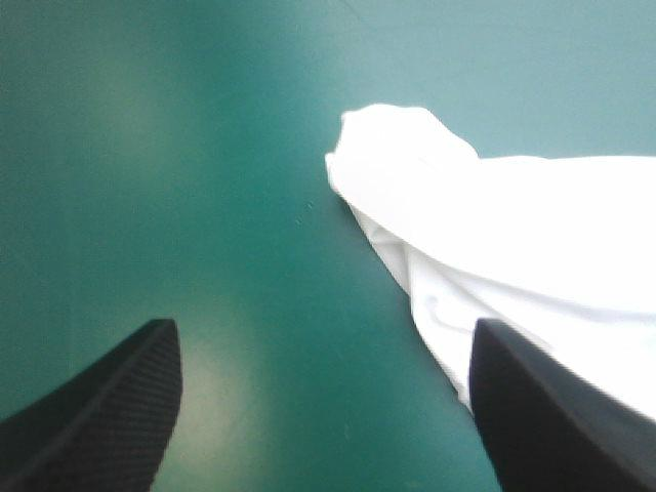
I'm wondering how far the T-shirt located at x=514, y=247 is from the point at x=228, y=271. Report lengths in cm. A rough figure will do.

18

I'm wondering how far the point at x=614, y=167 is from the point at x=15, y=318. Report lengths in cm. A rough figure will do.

40

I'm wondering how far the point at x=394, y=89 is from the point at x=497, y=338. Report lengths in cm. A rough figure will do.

26

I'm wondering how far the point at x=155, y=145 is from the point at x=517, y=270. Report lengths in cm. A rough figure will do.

25

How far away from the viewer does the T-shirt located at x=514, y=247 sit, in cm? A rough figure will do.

31

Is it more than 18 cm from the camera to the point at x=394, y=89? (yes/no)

Yes.

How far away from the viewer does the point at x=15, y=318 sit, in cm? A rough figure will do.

35

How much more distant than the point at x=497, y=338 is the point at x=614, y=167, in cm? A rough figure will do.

21

